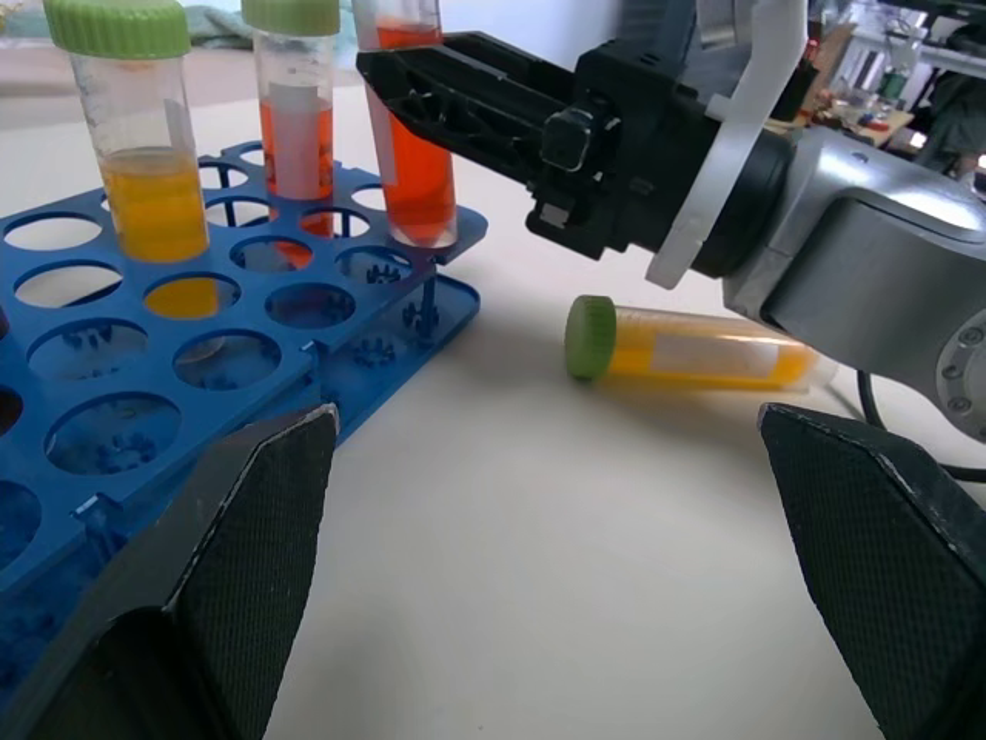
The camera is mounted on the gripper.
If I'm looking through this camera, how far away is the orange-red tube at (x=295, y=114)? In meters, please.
The camera is 0.235m from the orange-red tube at (x=295, y=114).
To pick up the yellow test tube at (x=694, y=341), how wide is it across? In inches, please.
1.2in or so.
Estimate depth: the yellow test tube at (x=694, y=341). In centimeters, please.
24.7cm.
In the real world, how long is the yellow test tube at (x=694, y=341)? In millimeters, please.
I make the yellow test tube at (x=694, y=341) about 109mm.
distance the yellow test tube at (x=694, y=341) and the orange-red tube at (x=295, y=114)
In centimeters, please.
The distance is about 18.1cm.
